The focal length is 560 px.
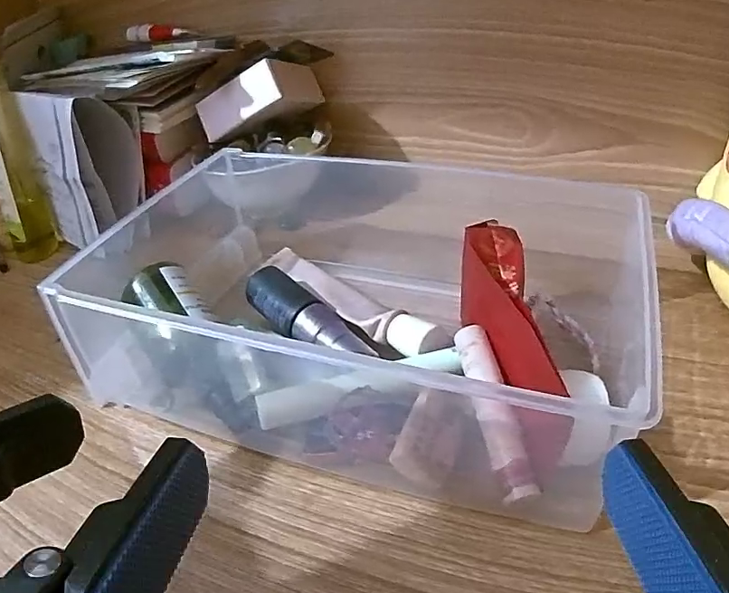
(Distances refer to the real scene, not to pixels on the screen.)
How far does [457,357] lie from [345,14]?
0.289 metres

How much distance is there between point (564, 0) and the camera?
324mm

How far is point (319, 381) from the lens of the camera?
19.1 centimetres

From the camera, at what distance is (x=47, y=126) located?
0.359m

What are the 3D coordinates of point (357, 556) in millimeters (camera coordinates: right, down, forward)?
(-4, 99, 198)

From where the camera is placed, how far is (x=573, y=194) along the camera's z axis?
0.906 ft

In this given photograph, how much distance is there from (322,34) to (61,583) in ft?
1.386

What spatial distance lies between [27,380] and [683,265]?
42.9 cm

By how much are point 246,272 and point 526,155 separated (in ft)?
0.728

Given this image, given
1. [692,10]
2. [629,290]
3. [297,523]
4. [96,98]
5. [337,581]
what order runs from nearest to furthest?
[337,581]
[297,523]
[629,290]
[692,10]
[96,98]

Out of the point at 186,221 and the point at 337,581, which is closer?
the point at 337,581

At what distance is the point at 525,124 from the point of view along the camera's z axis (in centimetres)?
38.7

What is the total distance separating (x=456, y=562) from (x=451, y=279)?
183mm

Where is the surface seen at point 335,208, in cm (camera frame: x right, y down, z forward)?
(-1.8, -5.3, 33.9)

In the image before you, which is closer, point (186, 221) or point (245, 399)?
point (245, 399)

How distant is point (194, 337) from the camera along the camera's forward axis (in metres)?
0.204

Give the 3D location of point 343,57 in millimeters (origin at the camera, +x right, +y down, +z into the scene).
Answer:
(-19, -188, 414)

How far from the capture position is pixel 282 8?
16.04 inches

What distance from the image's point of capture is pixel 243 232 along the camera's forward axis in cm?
37.1

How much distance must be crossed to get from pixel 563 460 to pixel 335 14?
36.4 cm

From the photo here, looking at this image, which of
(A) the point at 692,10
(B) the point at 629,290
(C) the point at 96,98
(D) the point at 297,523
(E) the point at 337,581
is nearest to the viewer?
(E) the point at 337,581

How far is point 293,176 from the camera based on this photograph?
1.100ft
